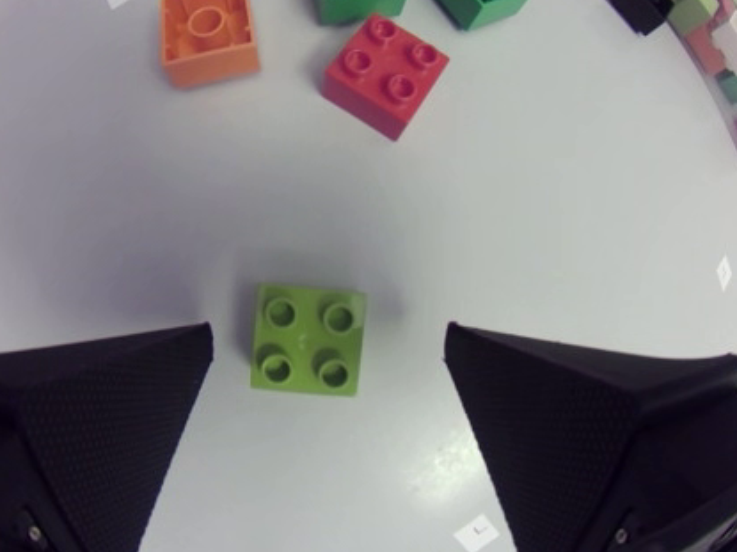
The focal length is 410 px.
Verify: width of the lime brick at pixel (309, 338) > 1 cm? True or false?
True.

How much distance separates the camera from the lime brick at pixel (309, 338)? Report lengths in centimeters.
11.3

